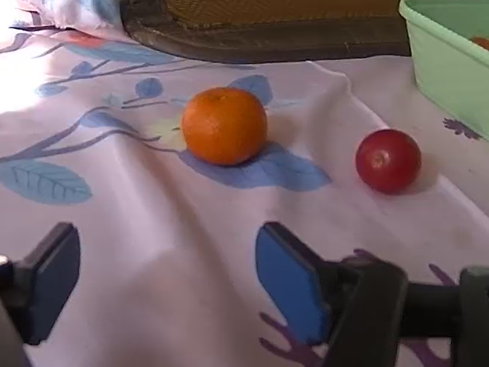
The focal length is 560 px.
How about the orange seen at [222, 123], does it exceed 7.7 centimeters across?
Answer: No
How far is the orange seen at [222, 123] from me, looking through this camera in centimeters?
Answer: Approx. 23.5 centimeters
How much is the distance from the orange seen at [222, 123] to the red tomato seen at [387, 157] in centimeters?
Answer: Approx. 7.3 centimeters
